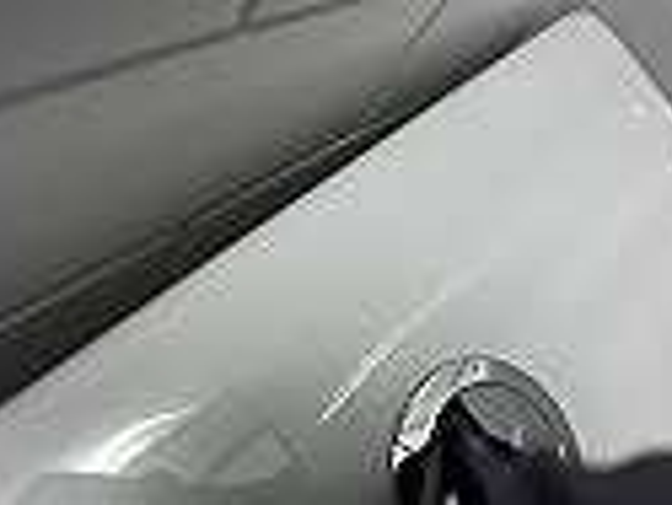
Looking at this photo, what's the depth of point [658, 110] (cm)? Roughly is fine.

It's roughly 22 cm from the lens.

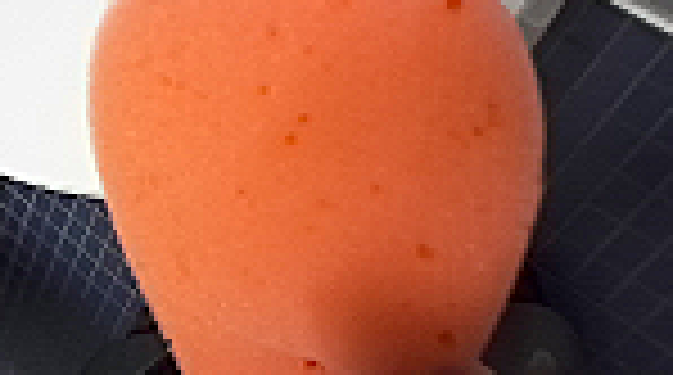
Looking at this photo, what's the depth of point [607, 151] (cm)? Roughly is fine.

It's roughly 54 cm from the lens.

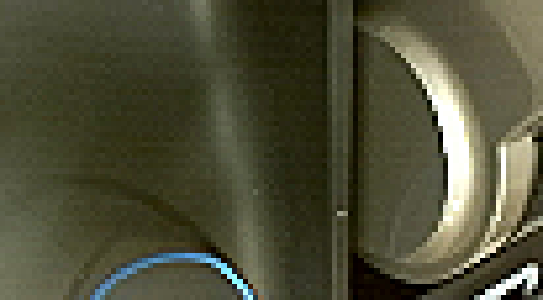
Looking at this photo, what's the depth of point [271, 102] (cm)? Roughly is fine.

It's roughly 19 cm from the lens.

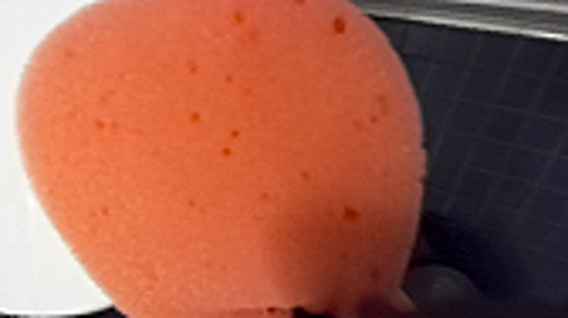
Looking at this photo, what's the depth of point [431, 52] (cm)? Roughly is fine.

It's roughly 49 cm from the lens.

